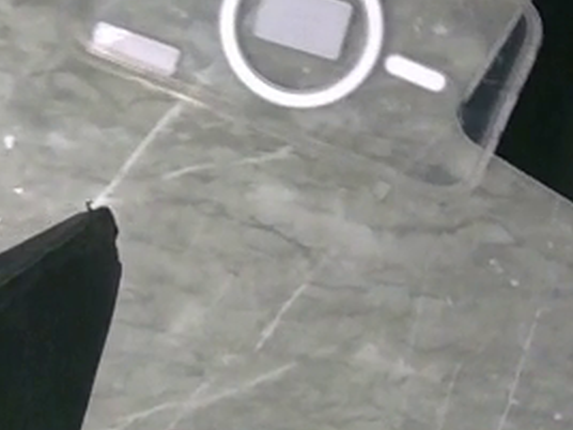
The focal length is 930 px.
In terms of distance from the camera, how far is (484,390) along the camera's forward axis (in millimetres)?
350

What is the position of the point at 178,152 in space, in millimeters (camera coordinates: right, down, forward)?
(-37, -22, 332)

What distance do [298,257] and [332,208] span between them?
0.022 meters

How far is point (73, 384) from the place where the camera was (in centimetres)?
13.8

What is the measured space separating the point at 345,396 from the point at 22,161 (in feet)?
0.472

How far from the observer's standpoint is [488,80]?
315 millimetres

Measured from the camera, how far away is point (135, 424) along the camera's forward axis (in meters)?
0.360

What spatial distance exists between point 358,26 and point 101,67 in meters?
0.089

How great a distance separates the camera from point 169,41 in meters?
0.321

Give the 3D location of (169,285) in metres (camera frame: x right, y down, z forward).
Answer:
(-0.041, 0.024, 0.345)

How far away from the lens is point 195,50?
1.054ft

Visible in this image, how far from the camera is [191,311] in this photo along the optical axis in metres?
0.347

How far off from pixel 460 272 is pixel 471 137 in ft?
0.165

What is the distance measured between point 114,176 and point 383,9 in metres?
0.111

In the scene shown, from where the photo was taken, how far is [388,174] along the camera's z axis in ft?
1.081

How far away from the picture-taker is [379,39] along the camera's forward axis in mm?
311

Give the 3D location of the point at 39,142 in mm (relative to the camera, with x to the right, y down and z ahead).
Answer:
(-85, -26, 333)

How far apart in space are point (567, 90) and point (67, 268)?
0.735 feet
